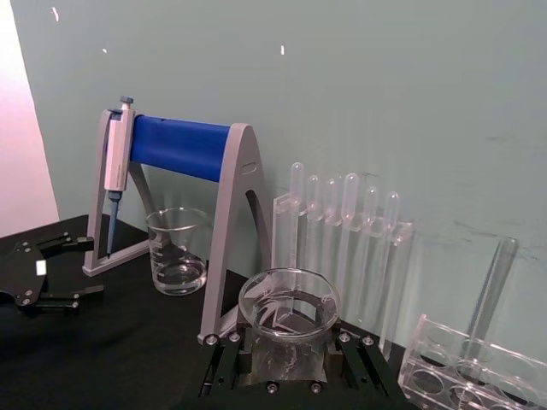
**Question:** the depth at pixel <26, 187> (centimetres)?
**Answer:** The camera is 94.4 cm from pixel <26, 187>.

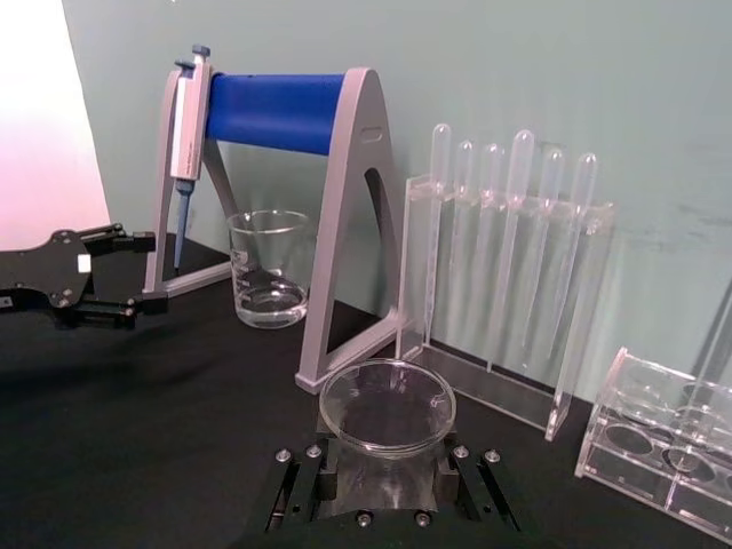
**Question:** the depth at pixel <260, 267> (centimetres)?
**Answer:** The camera is 48.0 cm from pixel <260, 267>.

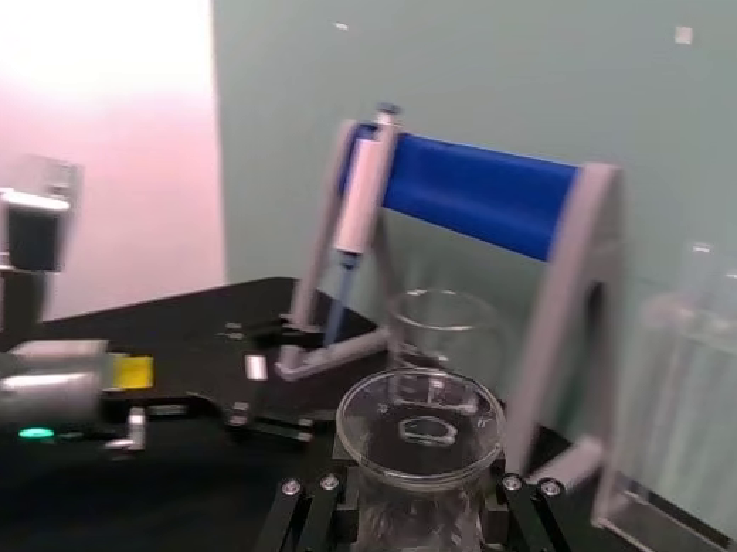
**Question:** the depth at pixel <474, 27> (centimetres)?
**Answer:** The camera is 51.9 cm from pixel <474, 27>.

